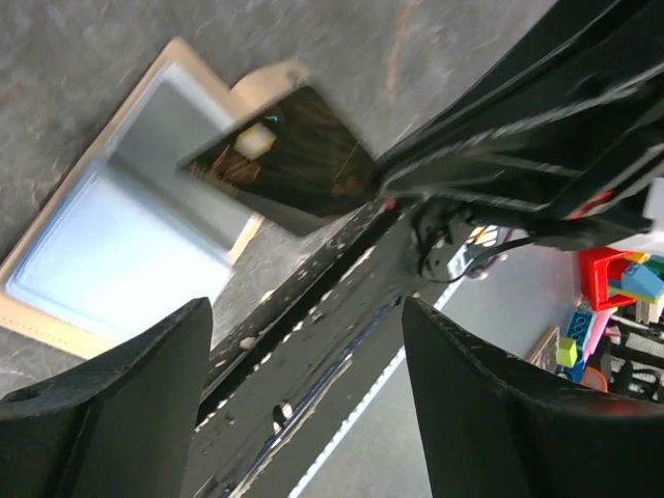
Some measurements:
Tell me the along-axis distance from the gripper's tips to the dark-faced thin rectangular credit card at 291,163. 3.8 centimeters
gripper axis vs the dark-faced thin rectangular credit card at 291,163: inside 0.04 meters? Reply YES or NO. YES
